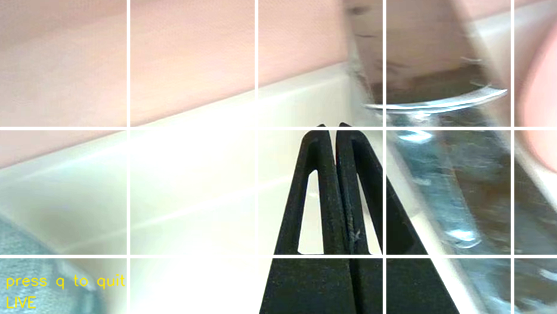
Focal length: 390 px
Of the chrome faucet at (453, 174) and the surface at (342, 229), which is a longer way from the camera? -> chrome faucet at (453, 174)
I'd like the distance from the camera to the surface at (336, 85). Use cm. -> 23.1
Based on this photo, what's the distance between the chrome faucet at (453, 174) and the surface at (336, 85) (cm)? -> 11.9
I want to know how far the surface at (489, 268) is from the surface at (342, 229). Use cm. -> 5.1
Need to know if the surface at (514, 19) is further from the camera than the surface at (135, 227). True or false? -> false
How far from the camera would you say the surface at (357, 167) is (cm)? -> 11.2
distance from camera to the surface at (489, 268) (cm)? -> 10.7
